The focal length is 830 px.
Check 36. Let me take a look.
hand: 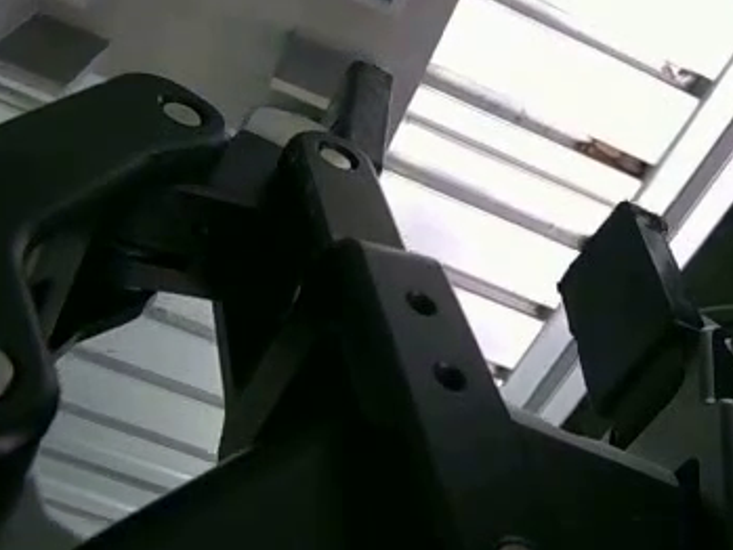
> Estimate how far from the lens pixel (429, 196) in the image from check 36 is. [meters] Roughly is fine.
I'd say 0.33 meters.
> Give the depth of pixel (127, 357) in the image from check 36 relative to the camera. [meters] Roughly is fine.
I'd estimate 0.40 meters.
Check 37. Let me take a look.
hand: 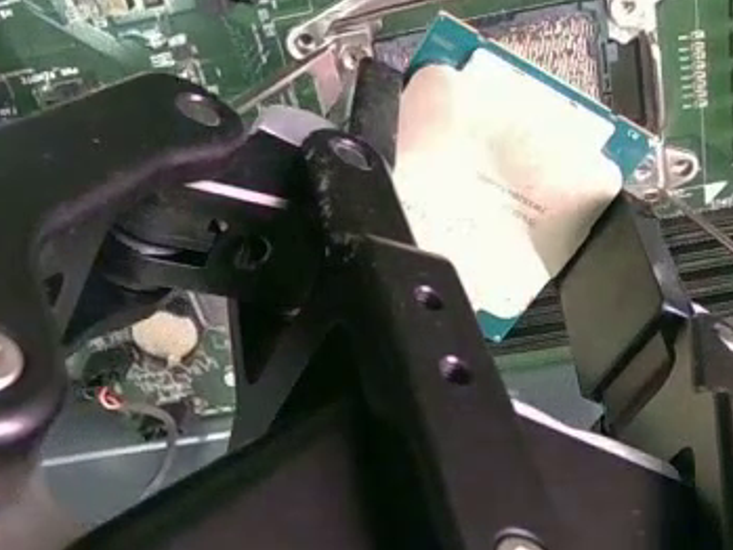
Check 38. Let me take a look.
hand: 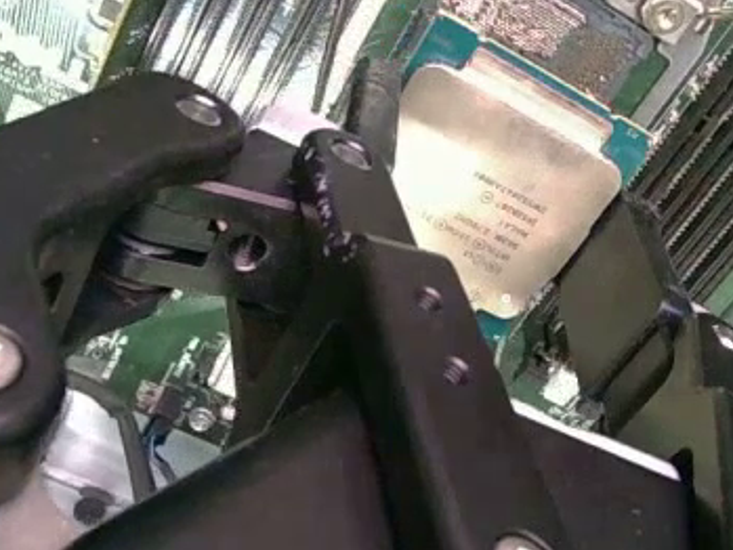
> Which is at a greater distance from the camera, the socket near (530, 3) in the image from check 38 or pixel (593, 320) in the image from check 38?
That's the socket near (530, 3) in the image from check 38.
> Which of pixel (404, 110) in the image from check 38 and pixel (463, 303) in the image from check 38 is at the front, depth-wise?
Pretty sure it's pixel (463, 303) in the image from check 38.
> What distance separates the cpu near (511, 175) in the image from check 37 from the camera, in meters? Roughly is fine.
Roughly 0.14 meters from the viewpoint.
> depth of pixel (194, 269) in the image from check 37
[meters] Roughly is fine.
0.11 meters, roughly.
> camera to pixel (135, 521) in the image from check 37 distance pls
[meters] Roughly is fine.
0.06 meters.
